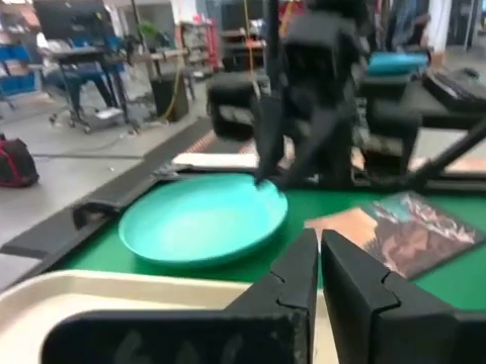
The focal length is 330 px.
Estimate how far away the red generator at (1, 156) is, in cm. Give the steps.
Actual span ≈ 43.6 cm
Edge pixels: (1, 133), (1, 185)
Span in the image = 185 - 133 = 52 px
Depth = focal length × actual span / span in the image = 330 × 43.6 / 52 = 276.7 cm
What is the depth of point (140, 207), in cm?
55.2
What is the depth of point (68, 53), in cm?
361.3
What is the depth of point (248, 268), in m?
0.440
